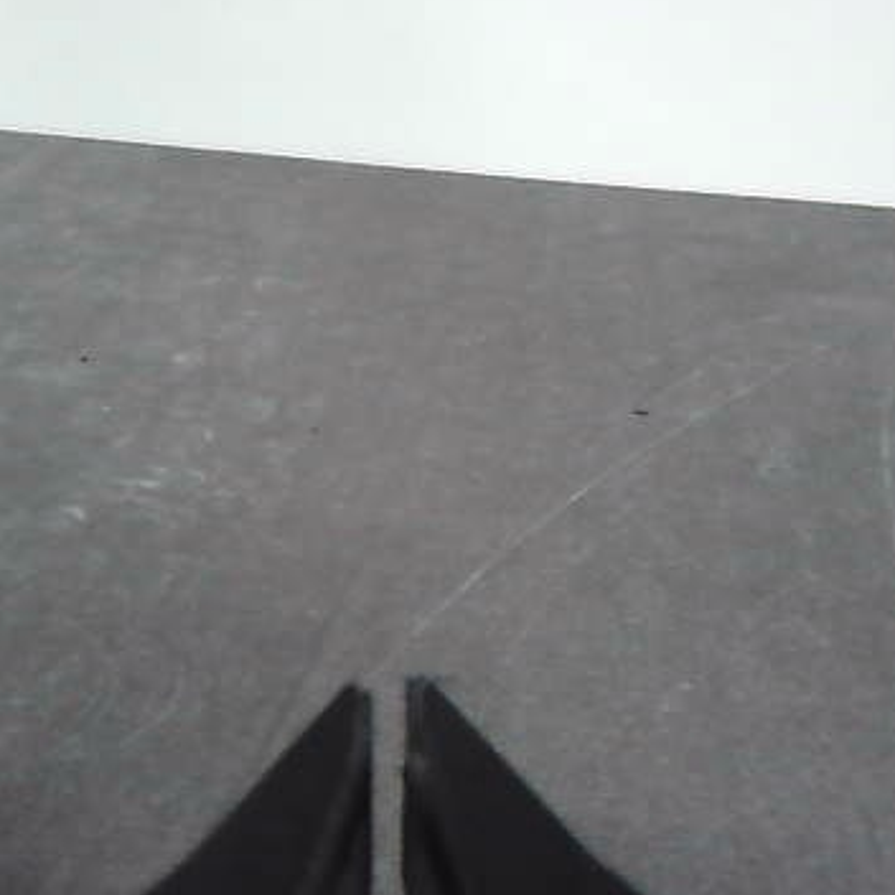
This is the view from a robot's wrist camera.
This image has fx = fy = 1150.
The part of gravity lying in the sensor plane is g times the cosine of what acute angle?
31°
